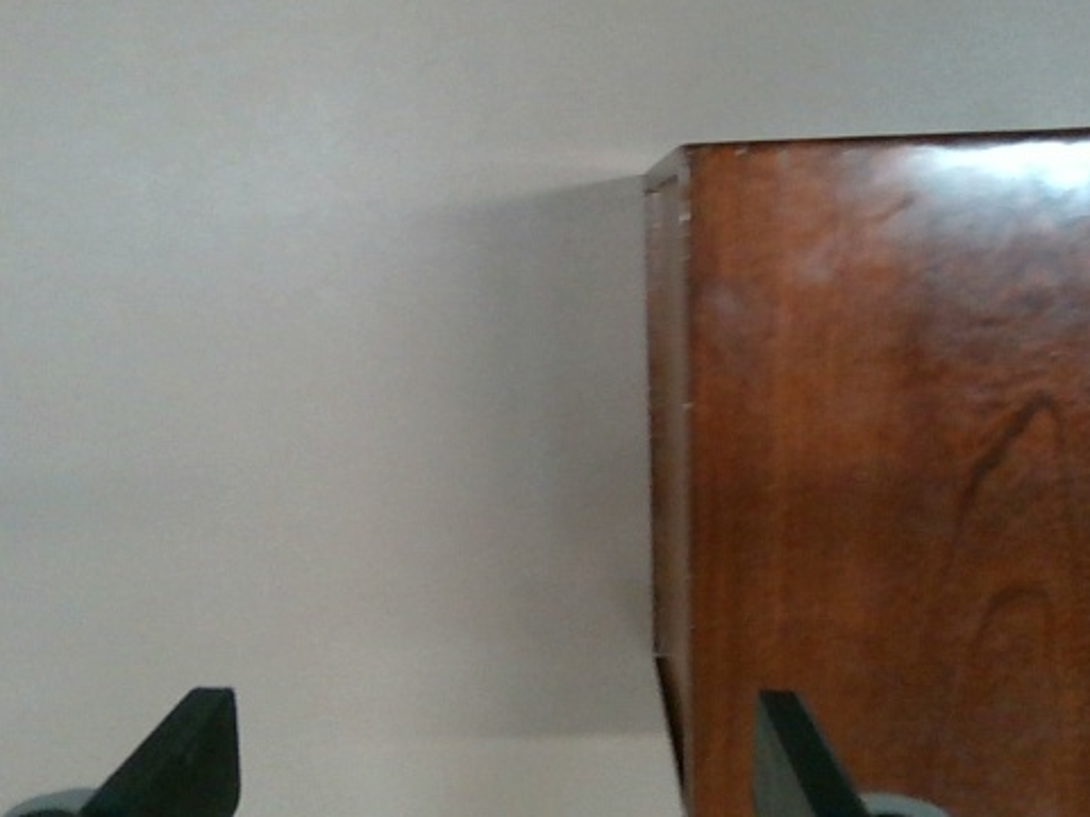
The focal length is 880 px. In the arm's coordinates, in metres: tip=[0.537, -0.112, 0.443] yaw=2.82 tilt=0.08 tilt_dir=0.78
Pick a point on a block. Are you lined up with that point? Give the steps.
Block: pixel (959, 366)
Going straight down, the gripper lands at: (557, 394)
Error right in the picture ~ 0.183 m
Error up in the picture ~ 0.040 m
Picture right, in the arm's axes = (cos(yaw), sin(yaw)) = (cos(2.82), sin(2.82)) = (-0.949, 0.316)
Picture up, in the arm's axes = (-sin(yaw), cos(yaw)) = (-0.316, -0.949)
Move = error right * picture right + error up * picture up = 0.183 * (-0.949, 0.316) + 0.040 * (-0.316, -0.949) = (-0.186, 0.020) m
New position = tip + move = (0.537, -0.112) + (-0.186, 0.020) = (0.351, -0.092) m
Distance to move = sqrt((-0.186)**2 + 0.020**2) = 0.187 m
Lined up (within 0.02 m)? 0.187 >= 0.02, so no
